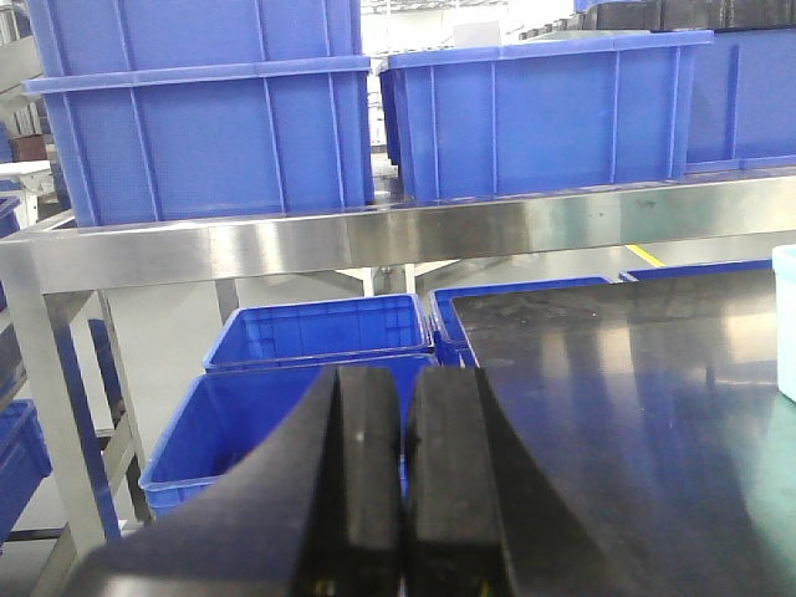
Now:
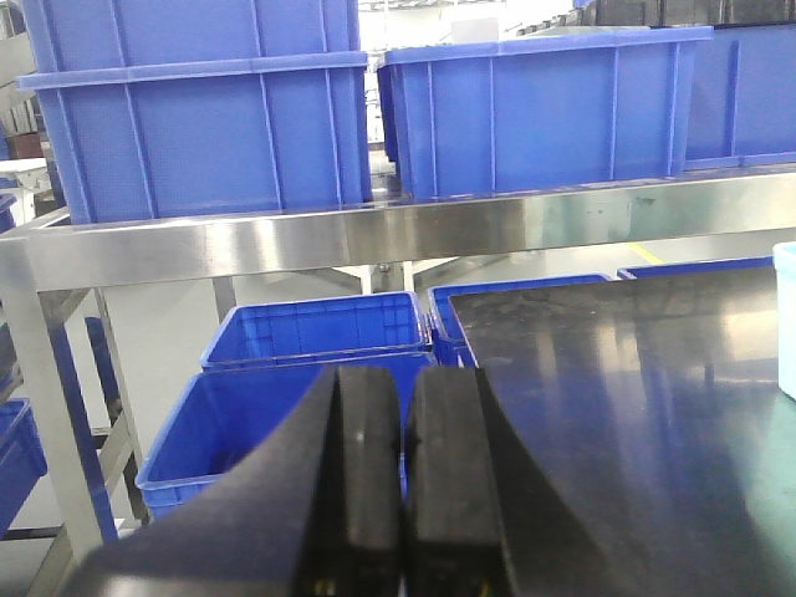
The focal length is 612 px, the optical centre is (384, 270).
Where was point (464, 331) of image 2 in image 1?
[466, 333]
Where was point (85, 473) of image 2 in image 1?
[89, 474]
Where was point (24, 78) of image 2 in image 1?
[31, 82]
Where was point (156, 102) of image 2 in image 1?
[161, 106]
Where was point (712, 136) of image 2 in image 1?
[712, 139]
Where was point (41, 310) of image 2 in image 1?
[46, 312]
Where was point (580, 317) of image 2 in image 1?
[581, 319]
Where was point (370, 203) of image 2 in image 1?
[372, 206]
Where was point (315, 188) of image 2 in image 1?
[318, 191]
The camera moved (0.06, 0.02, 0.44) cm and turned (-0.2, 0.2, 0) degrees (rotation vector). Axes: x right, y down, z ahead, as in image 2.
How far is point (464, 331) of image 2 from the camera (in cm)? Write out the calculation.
Match in image 1: (466, 333)
Lens distortion: small
Corrected for the turn = (466, 333) rotated by (0.2, -0.2, 0) degrees = (464, 331)
Disparity in x = 464 − 464 = 0 px, too small to triangulate
Depth ≈ 56.8 cm
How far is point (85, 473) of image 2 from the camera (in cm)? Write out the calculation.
Match in image 1: (89, 474)
Lens distortion: small
Corrected for the turn = (89, 474) rotated by (0.2, -0.2, 0) degrees = (87, 472)
Disparity in x = 87 − 85 = 2 px, too small to triangulate
Depth ≈ 69.7 cm
